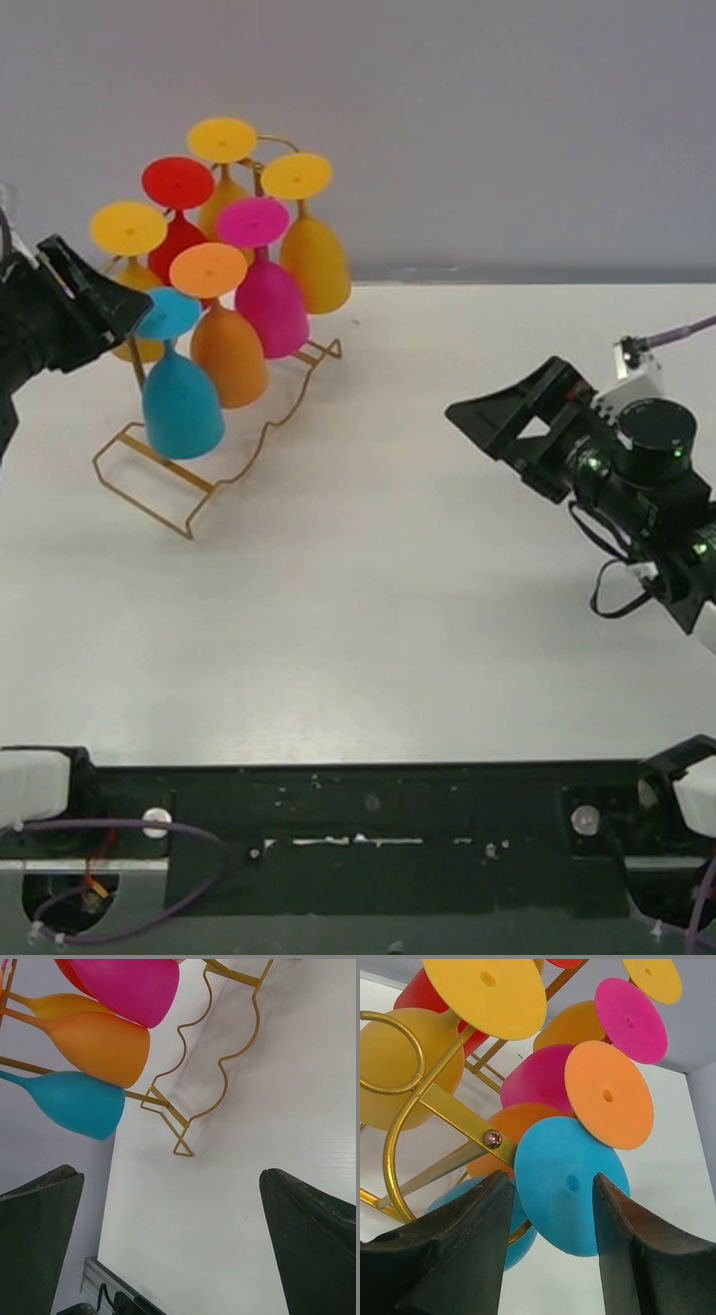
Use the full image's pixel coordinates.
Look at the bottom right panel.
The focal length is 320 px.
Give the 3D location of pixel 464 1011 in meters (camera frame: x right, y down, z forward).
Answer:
(-0.034, -0.059, 0.154)

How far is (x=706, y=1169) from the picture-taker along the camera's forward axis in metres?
0.857

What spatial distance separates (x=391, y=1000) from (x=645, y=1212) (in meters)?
0.545

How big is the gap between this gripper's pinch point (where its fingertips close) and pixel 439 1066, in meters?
0.071

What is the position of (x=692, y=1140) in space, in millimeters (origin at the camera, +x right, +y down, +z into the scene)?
(424, 11, 855)

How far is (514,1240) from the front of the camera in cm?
14.9

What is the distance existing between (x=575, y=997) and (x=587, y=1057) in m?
0.470

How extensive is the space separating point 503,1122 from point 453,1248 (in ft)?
0.647

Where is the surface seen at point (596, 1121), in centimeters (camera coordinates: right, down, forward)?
(3.5, -0.9, 19.1)

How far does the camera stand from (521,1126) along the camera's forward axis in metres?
0.256

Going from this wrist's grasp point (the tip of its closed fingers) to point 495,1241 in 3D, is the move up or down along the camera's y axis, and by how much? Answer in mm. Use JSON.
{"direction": "down", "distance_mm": 18}

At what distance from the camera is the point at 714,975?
57.5 cm

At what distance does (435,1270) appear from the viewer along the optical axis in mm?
64

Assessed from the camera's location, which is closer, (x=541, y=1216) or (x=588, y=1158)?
(x=541, y=1216)

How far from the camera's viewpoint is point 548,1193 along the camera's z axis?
0.516 feet

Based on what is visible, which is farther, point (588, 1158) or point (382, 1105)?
point (382, 1105)

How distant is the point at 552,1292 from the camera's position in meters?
0.514

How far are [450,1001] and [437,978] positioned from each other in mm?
12

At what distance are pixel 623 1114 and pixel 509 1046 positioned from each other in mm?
450

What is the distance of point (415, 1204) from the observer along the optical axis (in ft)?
1.461

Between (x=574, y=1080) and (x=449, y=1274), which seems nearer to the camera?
(x=449, y=1274)

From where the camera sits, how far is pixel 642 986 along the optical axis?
26.8cm

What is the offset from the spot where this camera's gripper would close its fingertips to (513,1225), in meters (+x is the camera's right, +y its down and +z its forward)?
(-0.018, 0.025, 0.008)

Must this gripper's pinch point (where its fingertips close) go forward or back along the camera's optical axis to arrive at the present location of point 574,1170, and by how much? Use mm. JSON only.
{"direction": "forward", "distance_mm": 23}

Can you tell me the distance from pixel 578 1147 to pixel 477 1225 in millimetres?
97

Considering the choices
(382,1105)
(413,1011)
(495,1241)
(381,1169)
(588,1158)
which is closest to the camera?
(495,1241)

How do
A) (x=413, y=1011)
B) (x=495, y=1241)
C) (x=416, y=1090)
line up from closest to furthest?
(x=495, y=1241)
(x=416, y=1090)
(x=413, y=1011)
